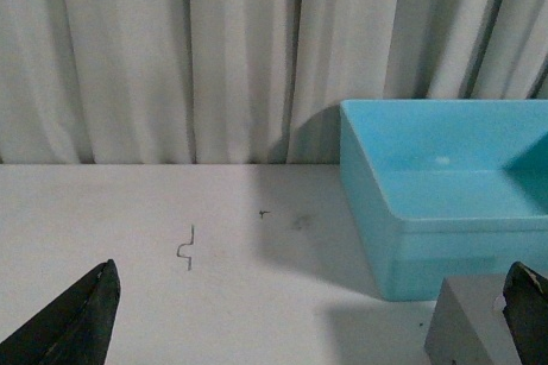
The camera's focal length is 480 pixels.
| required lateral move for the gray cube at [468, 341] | right |
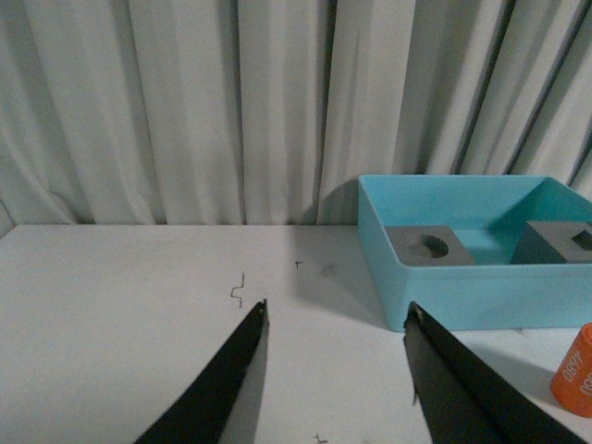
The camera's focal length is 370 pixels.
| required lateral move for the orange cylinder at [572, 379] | right |
